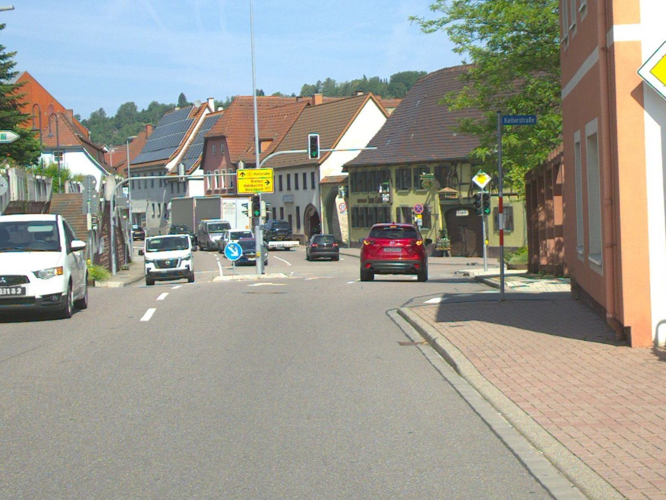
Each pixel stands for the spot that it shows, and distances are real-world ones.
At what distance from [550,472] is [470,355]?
7.15 m

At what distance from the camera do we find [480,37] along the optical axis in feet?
138

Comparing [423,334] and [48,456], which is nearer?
[48,456]

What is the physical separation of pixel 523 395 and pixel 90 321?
36.6 ft

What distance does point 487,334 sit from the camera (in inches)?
758

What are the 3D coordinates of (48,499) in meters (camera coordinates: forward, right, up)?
(8.73, -1.50, -1.31)

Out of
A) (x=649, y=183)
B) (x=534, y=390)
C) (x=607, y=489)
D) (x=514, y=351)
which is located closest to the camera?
(x=607, y=489)

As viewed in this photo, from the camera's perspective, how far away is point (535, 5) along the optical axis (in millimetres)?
40927

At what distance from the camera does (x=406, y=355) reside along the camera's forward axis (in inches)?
702

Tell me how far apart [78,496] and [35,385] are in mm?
5654

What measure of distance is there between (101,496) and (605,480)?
2788 mm

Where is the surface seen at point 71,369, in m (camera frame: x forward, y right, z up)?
(15.92, -2.52, -1.15)

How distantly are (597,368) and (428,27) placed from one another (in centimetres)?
2740

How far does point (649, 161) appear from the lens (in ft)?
51.9

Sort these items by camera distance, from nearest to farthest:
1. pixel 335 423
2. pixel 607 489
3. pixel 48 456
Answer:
pixel 607 489
pixel 48 456
pixel 335 423

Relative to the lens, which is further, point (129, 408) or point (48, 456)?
point (129, 408)

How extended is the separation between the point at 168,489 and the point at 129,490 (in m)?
0.21

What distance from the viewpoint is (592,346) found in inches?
669

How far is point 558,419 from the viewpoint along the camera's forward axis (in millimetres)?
11847

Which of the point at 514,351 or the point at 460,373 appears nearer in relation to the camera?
the point at 460,373

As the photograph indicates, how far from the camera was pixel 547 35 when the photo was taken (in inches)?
1633

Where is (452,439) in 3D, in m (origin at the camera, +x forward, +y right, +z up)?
(11.21, 0.81, -1.28)

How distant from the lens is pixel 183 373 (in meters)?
15.6
